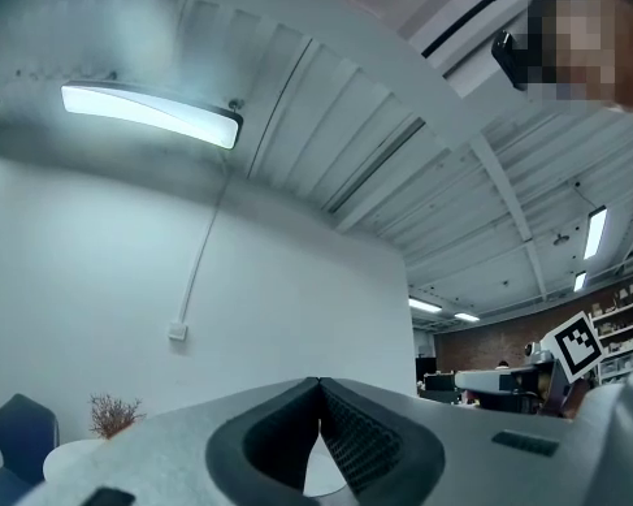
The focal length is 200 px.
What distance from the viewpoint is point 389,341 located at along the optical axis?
1.718 meters

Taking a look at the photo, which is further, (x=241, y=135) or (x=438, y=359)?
(x=438, y=359)

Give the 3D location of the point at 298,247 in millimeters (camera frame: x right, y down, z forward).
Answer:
(-154, -46, 1662)

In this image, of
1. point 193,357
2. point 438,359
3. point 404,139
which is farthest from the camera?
point 438,359

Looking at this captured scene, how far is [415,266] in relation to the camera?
10.163ft

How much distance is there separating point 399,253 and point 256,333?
217.6cm

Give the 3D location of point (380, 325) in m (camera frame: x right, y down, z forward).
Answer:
(0.621, 0.698, 1.754)

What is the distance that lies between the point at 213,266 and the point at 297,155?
106.6cm

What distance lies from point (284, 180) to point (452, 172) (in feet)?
5.086

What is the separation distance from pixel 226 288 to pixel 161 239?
21.26 inches

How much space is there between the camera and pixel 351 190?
1826 mm

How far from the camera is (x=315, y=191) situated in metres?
1.882

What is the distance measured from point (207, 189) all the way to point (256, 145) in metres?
0.520

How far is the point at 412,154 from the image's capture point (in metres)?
1.311

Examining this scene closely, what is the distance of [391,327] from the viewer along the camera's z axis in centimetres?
183.2

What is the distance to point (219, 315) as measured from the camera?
1.080 metres

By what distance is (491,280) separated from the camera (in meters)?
3.427

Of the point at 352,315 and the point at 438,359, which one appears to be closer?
the point at 352,315

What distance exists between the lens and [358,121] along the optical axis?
4.159 ft

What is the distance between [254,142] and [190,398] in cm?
177.7

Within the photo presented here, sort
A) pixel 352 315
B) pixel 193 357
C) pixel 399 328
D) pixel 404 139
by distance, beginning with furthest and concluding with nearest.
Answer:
pixel 399 328, pixel 352 315, pixel 404 139, pixel 193 357

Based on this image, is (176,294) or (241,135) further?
(241,135)

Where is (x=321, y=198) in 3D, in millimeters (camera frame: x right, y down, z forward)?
(50, -547, 1950)
